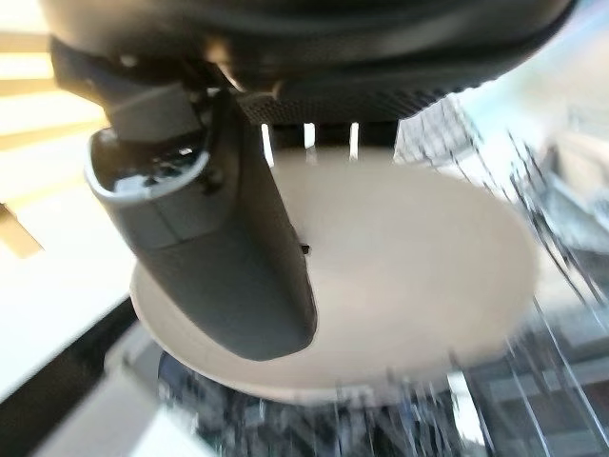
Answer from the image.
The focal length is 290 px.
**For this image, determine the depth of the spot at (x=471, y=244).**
12.6 centimeters.

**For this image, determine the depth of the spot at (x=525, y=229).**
11.5 centimeters.

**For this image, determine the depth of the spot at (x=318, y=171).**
11.6 centimeters.

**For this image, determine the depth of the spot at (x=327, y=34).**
4.5 centimeters.

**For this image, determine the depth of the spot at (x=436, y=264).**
13.8 centimeters.

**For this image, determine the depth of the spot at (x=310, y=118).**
8.2 centimeters.

